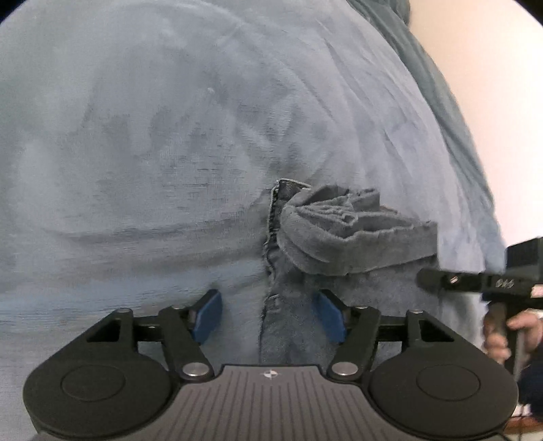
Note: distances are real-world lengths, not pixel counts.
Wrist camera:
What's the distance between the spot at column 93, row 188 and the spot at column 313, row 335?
15.9 cm
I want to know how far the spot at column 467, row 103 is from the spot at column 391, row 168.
93.2 cm
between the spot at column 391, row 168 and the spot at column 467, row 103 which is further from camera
The spot at column 467, row 103
